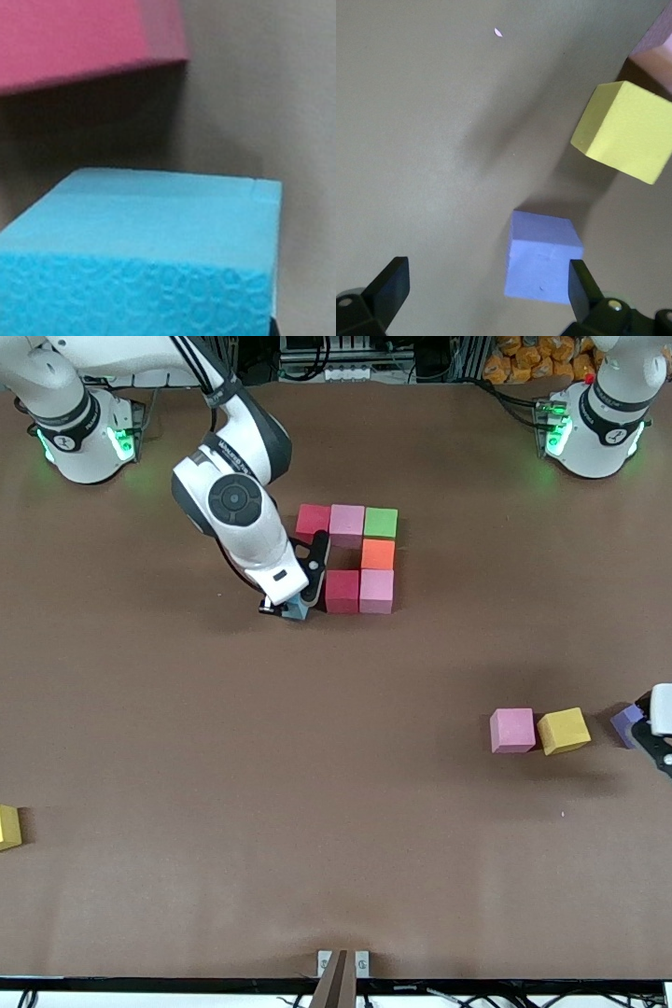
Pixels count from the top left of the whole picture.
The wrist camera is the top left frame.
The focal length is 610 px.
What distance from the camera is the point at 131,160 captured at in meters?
0.197

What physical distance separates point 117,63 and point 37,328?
0.058 meters

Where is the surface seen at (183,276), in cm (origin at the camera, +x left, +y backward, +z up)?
(-0.3, -11.7, -2.0)

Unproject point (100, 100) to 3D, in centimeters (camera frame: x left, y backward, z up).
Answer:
(2.2, -19.6, 2.2)

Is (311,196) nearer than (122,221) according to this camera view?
No

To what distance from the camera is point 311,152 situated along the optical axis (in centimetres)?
18.7

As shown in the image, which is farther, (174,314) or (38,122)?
(38,122)

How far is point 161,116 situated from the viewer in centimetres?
19.4

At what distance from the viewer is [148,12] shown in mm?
143

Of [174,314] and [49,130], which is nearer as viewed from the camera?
[174,314]

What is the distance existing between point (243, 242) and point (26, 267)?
0.044m

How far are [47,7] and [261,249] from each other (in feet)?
0.229

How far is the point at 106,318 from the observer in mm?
123

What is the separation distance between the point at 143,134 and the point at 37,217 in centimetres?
6.4

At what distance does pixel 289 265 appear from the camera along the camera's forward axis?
0.193 meters

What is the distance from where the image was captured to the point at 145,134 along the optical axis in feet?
0.641

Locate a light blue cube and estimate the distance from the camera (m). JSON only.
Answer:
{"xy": [136, 335], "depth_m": 0.123}

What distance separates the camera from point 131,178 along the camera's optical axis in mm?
172
